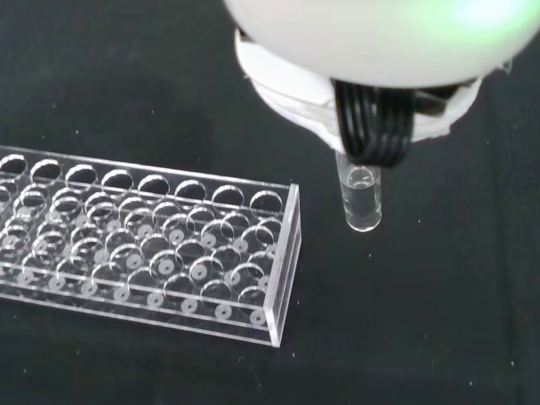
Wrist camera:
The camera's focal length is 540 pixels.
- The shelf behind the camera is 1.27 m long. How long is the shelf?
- 1.27 m
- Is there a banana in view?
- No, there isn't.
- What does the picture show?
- A white robotic gripper with black ridged fingertips holds a clear tube near a transparent rack with round holes on a dark surface.
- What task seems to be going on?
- The robot seems to be moving a clear tube to or from a rack.
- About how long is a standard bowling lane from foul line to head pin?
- It is about 18.3 metres, or 60 feet, long.
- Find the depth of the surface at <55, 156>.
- 43.1 centimeters
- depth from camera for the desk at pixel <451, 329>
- 35.1 centimeters
